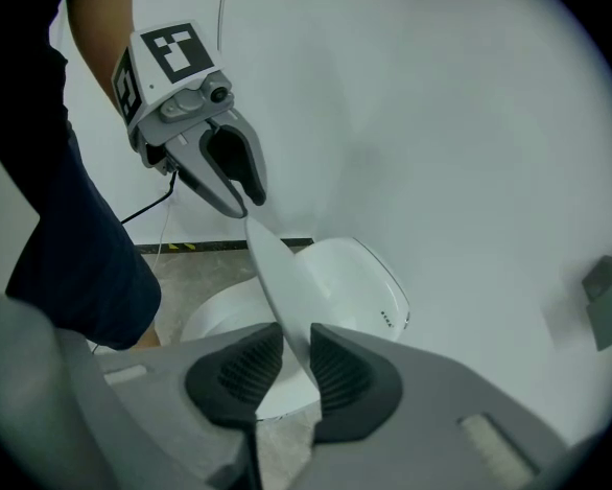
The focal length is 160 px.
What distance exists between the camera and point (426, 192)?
500 millimetres

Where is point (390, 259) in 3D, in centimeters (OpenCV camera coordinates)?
(37.6, 6.5, 66.4)

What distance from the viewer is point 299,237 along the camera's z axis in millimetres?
1221

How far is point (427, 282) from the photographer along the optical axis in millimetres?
507

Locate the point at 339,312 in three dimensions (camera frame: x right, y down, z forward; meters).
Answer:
(0.109, 0.215, 0.475)

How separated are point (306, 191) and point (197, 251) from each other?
810 mm

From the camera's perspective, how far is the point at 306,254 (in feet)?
1.74

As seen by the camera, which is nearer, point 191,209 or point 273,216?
point 191,209

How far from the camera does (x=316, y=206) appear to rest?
104.9cm

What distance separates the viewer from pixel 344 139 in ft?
2.48

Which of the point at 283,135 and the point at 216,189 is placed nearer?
the point at 216,189

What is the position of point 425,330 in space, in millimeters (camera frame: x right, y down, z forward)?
(468, 331, 492)

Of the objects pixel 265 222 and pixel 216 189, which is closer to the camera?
pixel 216 189

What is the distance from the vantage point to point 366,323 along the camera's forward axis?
0.41 meters

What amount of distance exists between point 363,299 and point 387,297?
2.82 inches

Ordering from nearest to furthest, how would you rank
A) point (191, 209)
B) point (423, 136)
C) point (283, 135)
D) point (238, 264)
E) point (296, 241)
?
point (423, 136) < point (283, 135) < point (191, 209) < point (238, 264) < point (296, 241)

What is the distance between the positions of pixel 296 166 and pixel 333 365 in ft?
2.85

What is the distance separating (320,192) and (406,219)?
0.56 meters

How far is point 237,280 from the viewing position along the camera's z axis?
2.970 ft

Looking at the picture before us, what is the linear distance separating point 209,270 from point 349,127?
1.15 metres

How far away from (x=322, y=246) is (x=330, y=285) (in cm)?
13.5

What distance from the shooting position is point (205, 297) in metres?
0.77

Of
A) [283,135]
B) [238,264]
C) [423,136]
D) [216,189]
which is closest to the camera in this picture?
[216,189]
